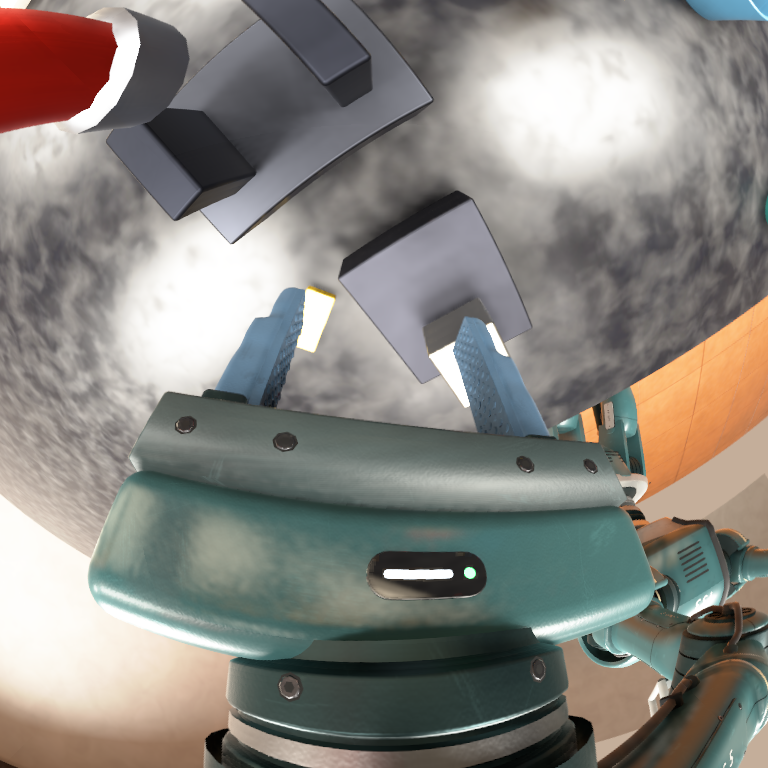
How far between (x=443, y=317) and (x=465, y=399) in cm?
5.7

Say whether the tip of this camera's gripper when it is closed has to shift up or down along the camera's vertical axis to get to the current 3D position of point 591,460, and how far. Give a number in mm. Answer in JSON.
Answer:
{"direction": "down", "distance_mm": 49}

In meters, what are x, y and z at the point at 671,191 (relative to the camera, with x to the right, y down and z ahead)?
(0.255, -0.171, 0.178)

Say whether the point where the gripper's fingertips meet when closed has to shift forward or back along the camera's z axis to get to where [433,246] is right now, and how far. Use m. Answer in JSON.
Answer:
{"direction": "forward", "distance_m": 0.042}

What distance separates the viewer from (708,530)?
358mm

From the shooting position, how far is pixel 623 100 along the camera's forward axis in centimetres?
13.7

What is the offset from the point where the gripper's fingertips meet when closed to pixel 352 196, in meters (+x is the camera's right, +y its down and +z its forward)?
(-0.022, -0.101, 0.054)

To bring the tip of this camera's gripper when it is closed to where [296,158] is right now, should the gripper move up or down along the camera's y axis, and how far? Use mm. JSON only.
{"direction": "up", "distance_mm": 79}

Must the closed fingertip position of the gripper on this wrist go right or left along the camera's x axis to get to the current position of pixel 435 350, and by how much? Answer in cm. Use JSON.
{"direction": "right", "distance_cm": 3.1}

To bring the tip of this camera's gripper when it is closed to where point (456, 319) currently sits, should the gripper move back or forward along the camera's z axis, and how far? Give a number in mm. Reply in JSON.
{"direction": "forward", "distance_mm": 55}

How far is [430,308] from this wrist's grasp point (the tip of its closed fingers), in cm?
8.0

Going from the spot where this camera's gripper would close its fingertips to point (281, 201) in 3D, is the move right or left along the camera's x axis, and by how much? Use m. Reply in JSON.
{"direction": "left", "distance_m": 0.052}

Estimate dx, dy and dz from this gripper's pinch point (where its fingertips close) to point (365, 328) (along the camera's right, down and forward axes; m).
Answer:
(-0.015, -0.017, 0.125)

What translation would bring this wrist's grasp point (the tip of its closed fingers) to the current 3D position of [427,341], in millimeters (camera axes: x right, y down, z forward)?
(28, 2, 58)

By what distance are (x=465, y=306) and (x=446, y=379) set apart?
0.163ft

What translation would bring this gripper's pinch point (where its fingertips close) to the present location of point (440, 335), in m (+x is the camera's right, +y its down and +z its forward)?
(0.036, -0.001, 0.054)

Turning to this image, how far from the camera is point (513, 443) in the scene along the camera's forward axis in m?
0.071

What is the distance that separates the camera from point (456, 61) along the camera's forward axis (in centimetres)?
13.9

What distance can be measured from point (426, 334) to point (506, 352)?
53 millimetres

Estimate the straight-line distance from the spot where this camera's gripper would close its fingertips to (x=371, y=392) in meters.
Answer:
0.176
